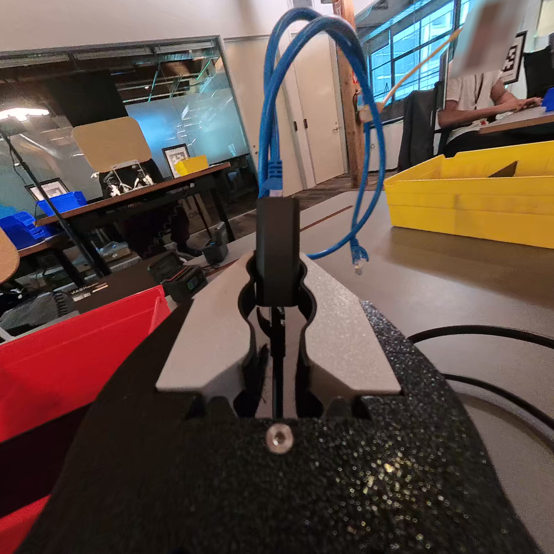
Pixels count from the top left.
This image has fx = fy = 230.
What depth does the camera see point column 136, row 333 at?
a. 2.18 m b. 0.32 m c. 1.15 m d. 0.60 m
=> b
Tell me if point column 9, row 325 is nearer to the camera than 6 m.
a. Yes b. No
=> a
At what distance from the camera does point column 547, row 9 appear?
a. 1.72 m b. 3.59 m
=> b
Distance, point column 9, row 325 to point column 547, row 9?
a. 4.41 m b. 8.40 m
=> b
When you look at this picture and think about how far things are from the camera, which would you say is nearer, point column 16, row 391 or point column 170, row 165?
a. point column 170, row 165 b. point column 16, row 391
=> b
